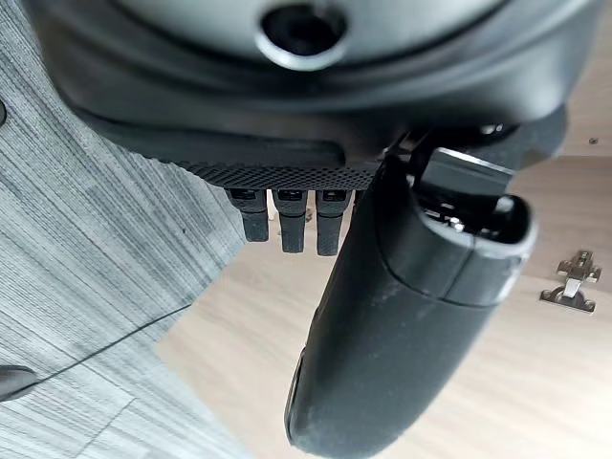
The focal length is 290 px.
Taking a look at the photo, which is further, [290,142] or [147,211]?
[147,211]

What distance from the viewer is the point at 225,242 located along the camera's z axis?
31.75 inches

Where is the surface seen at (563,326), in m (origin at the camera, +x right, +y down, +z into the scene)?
(0.319, 0.114, 0.379)

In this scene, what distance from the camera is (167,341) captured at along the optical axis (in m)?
0.66

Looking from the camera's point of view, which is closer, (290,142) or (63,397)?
(290,142)

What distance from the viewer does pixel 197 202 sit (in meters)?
0.74

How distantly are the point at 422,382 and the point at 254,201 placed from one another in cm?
11.7

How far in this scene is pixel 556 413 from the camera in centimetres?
33.3

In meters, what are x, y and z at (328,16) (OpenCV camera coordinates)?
(0.001, -0.029, 0.039)

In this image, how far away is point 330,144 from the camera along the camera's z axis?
0.191 feet

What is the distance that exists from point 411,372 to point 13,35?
72.6cm

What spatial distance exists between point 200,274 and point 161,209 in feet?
0.64

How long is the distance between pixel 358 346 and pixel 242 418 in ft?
1.67

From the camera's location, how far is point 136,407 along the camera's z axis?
0.75 metres

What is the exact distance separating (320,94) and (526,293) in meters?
0.49

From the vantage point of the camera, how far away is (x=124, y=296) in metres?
0.67

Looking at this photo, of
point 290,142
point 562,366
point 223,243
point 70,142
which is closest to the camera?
point 290,142

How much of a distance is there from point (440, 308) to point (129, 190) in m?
0.72

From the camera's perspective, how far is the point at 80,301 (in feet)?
2.01

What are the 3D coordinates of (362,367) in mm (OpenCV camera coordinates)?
(10, 30, 69)

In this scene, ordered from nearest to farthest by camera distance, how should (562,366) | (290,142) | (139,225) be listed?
(290,142)
(562,366)
(139,225)

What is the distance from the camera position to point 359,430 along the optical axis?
0.268 feet

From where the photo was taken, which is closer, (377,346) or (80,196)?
(377,346)
